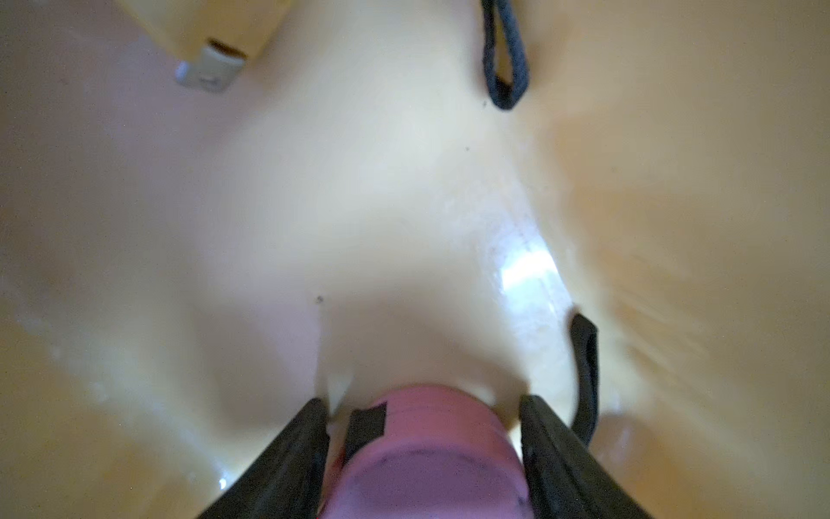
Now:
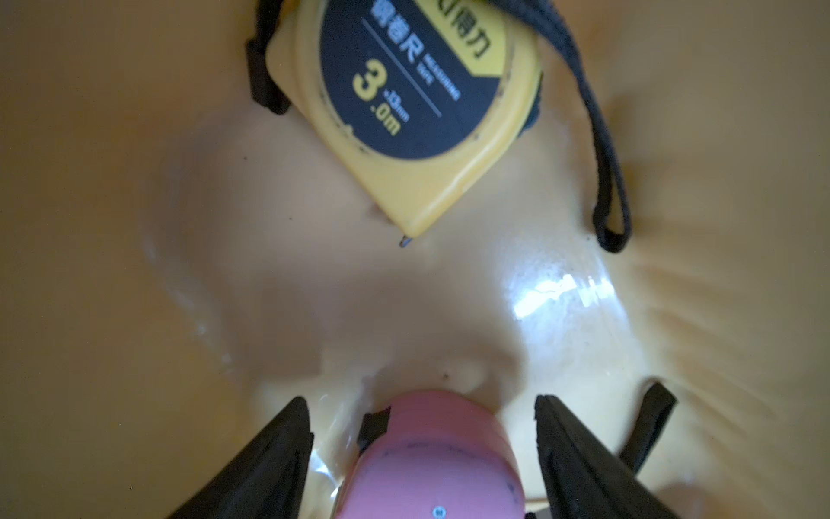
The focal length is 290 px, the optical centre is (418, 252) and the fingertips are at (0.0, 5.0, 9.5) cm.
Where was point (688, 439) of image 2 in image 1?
[617, 362]
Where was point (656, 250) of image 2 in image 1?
[561, 99]
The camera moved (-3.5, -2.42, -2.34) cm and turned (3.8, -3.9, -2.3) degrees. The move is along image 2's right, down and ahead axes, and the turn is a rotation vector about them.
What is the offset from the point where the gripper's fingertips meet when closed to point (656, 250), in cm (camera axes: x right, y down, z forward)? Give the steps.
Match in image 1: (561, 99)
Lens distortion: small
With the camera's turn undone = (561, 99) rotated by (-3.8, 3.9, 2.3) degrees = (587, 124)
Disparity in y = 124 - 250 = -126 px
Pixels from centre = 124 - 252 = -128 px
Depth = (focal length * move down - pixels from centre * move ahead) / disparity = (290 * (-2.42) - (-128) * (-2.34)) / (-126) = (-701.8 - 299.52) / (-126) = -1001.32 / (-126) = 7.9 cm
Right of the camera = (x - centre x) * depth / focal length = (656 - 418) * 7.9 / 290 = 6.5 cm
Down from the camera = (y - centre y) * depth / focal length = (250 - 252) * 7.9 / 290 = -0.1 cm
From the fingertips = (right, down, depth) - fingertips = (6.5, -0.1, 7.9) - (0.0, 5.0, 9.5) = (6.5, -5.1, -1.6) cm
Between the fingers? no
